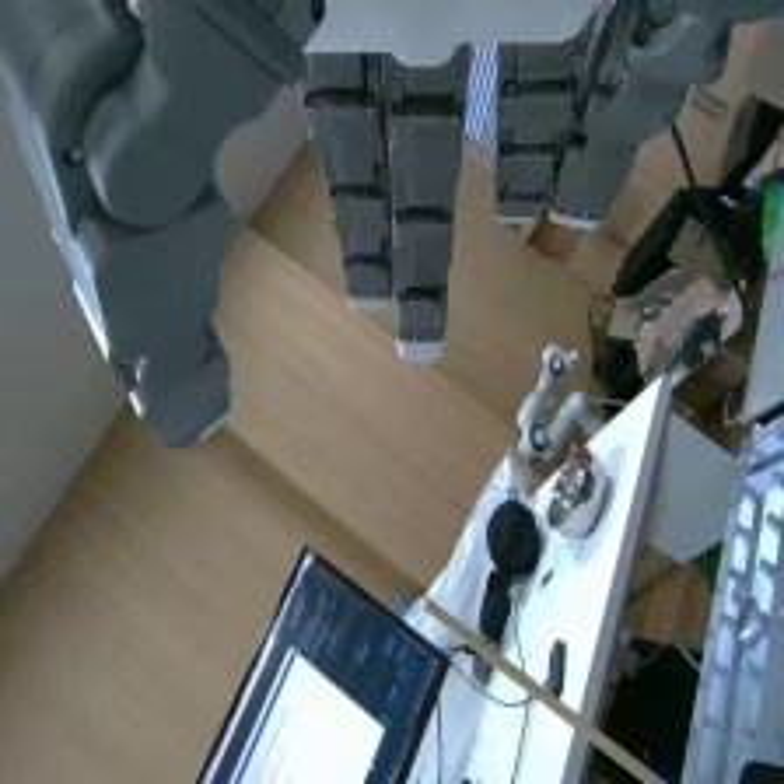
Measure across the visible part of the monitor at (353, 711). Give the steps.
Actual span ≈ 32.5 cm
Edge pixels: (254, 666), (419, 742)
Span in pixels = sqrt((419 - 254)^2 + (742 - 666)^2) = 182 px
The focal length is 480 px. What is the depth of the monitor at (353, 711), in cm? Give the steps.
Distance from the camera = focal length * actual span / span in pixels = 480 * 32.5 / 182 = 85.7 cm
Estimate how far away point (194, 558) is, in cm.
250.2
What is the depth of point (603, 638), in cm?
58.8
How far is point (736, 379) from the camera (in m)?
1.843
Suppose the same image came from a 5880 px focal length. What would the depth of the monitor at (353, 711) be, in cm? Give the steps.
Distance from the camera = focal length * actual span / span in pixels = 5880 * 32.5 / 182 = 1050.0 cm
